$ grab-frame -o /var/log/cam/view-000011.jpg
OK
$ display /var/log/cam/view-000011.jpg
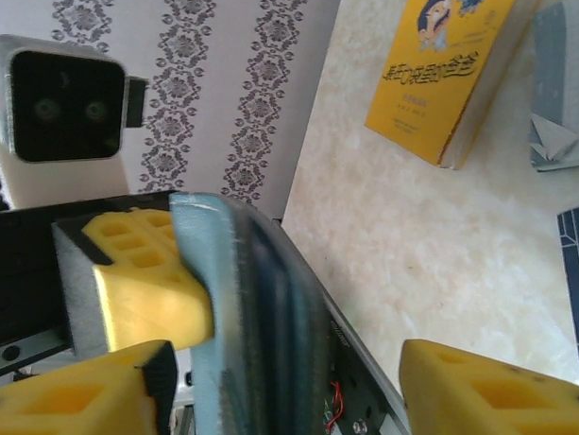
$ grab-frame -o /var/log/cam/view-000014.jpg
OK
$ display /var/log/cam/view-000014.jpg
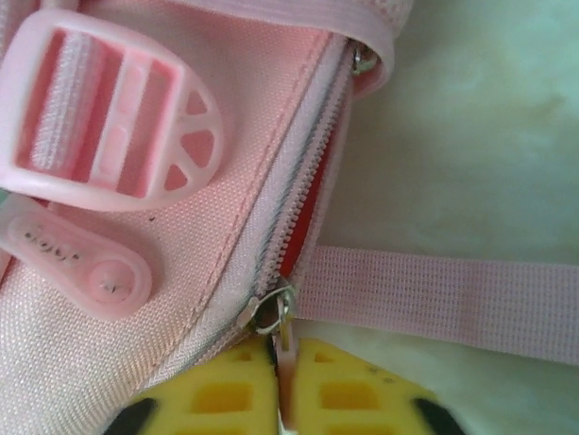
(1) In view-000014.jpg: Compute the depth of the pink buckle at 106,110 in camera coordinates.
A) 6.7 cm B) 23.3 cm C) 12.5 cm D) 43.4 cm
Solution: A
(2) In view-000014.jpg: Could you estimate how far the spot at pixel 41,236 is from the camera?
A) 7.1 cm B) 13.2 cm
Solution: A
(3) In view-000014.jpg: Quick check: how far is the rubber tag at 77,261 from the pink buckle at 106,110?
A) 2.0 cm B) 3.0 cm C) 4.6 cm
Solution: B
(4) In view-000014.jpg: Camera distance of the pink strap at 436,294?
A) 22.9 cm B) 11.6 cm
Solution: B
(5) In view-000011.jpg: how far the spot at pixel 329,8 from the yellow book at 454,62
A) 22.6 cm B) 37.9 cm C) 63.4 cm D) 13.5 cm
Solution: B
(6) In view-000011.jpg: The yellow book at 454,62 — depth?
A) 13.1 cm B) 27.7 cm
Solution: B
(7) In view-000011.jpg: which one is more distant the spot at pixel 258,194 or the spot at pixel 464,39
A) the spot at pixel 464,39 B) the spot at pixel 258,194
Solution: B
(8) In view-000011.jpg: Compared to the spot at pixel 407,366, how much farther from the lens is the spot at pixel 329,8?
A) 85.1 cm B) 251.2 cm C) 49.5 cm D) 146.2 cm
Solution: C
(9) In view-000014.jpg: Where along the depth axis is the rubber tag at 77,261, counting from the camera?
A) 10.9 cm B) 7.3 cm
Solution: B
